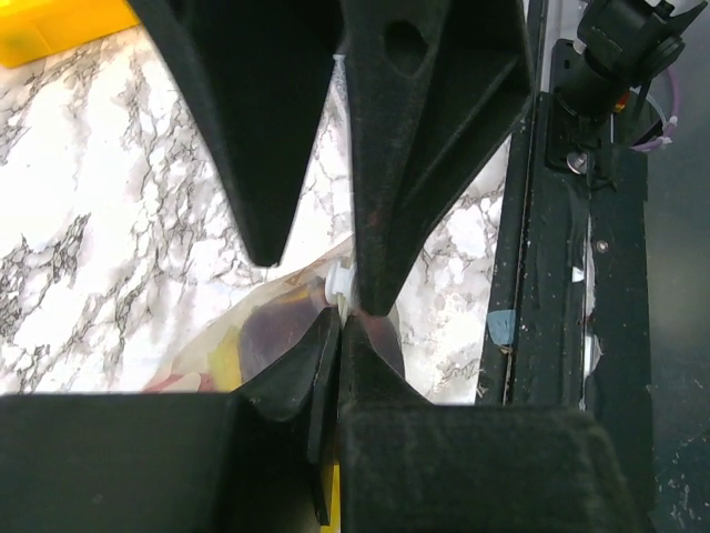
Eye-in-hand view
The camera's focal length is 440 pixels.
The estimated depth of the spot at pixel (665, 254) from the camera is 0.436 m.
Looking through the camera, the spot at pixel (686, 144) is about 0.495 m away.
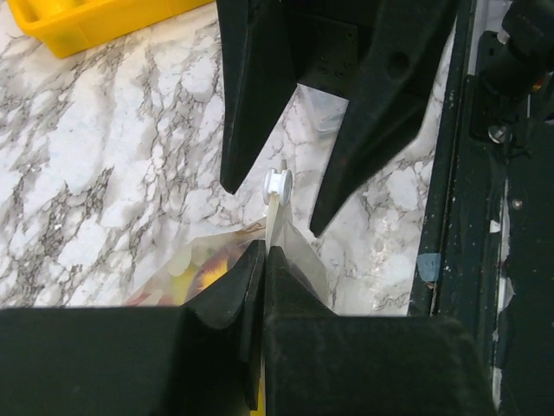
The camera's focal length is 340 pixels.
The estimated depth of the spot at pixel (151, 140) from the camera is 0.428 m.
Looking through the camera, the spot at pixel (254, 130) is about 0.174 m away.
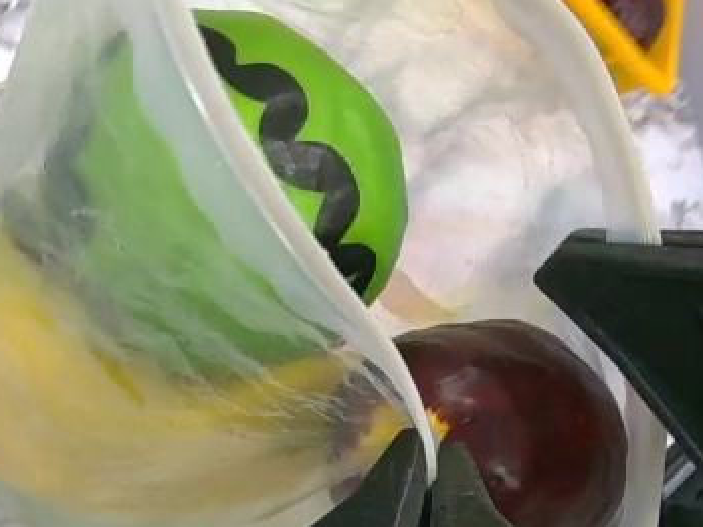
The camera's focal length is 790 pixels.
The estimated depth of the spot at pixel (479, 309) from the camera is 0.195 m.
Looking through the camera, the spot at pixel (651, 277) is about 0.162 m away.
